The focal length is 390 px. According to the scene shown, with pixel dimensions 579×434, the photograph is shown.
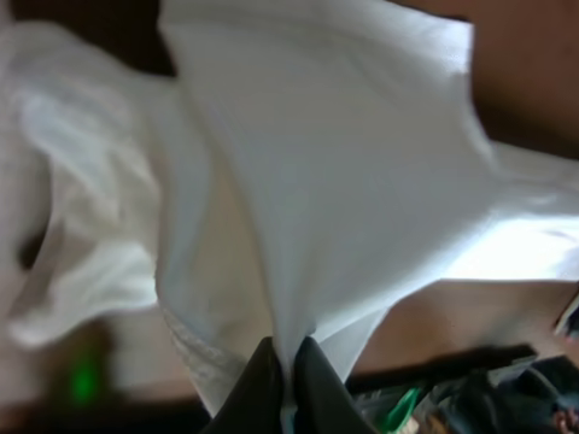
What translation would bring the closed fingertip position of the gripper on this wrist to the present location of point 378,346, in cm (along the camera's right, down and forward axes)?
(9.8, 10.8, 33.1)

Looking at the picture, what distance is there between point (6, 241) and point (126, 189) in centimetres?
6.5

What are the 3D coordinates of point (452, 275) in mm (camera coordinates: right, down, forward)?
(168, 60, 402)

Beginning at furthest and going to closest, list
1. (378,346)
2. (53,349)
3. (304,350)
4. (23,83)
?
(378,346) → (53,349) → (23,83) → (304,350)

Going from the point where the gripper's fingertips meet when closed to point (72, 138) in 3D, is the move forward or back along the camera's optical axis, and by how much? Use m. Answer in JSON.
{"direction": "forward", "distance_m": 0.069}

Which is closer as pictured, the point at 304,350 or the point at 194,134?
the point at 304,350

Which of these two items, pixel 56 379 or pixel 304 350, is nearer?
pixel 304 350

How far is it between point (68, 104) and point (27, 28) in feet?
0.094

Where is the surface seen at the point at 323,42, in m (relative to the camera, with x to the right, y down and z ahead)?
(0.016, -0.083, 0.187)

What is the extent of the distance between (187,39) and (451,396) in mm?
568

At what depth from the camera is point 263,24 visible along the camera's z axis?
0.175m

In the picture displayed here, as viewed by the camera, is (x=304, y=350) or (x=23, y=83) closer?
(x=304, y=350)

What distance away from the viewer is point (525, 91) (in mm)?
280

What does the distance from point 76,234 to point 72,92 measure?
69mm

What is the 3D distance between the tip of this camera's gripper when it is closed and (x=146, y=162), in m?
0.113

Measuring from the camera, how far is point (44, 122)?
0.157 metres

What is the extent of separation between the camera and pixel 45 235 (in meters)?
0.191

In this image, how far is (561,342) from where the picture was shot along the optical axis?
780mm

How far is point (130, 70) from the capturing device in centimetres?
16.2

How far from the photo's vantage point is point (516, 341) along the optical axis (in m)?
0.646

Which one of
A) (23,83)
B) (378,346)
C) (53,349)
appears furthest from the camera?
(378,346)

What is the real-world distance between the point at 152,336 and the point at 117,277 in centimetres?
7.3

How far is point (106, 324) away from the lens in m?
0.242

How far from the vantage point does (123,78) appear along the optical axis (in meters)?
0.157

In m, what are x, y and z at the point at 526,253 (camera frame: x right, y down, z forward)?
(0.269, 0.042, 0.441)

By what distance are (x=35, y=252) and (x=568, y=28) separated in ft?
1.159

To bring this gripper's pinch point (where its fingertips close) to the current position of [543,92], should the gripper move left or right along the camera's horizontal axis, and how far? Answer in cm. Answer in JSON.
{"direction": "right", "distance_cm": 19.1}
